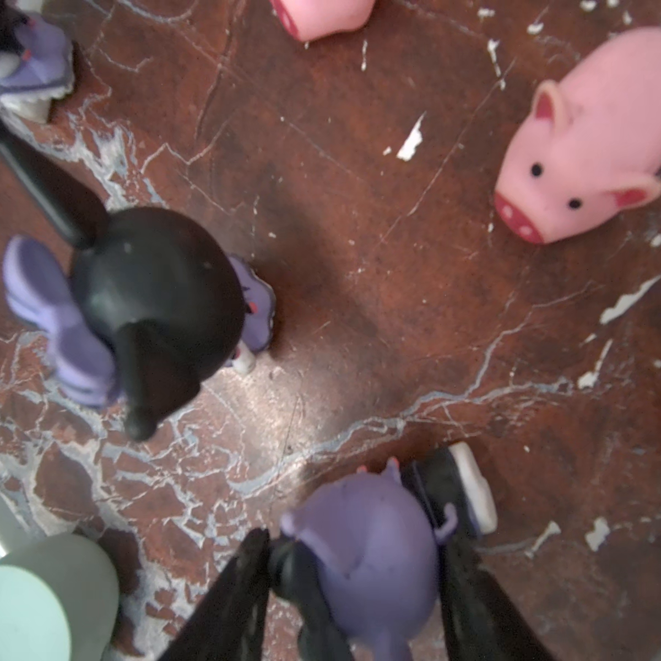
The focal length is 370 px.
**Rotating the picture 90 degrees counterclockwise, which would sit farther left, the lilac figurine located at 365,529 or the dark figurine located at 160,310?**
the dark figurine

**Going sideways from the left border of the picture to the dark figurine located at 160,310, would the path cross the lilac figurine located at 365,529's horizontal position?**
no

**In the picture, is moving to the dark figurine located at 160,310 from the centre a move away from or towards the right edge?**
away from

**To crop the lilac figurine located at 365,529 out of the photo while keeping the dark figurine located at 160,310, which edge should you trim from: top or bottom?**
bottom

